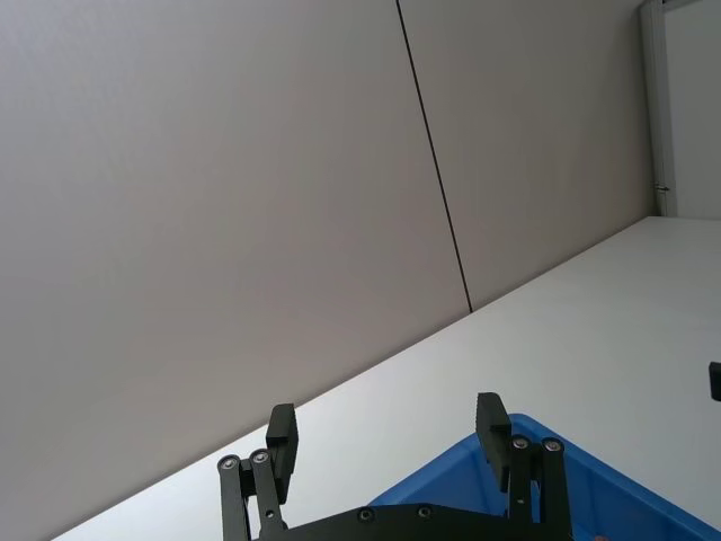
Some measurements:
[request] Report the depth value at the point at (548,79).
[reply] 642 mm.
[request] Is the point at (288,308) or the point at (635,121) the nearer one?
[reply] The point at (288,308).
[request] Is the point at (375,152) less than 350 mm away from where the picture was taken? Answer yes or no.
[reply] No.
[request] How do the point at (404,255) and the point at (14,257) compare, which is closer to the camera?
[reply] The point at (14,257).
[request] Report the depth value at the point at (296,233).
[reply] 509 mm.
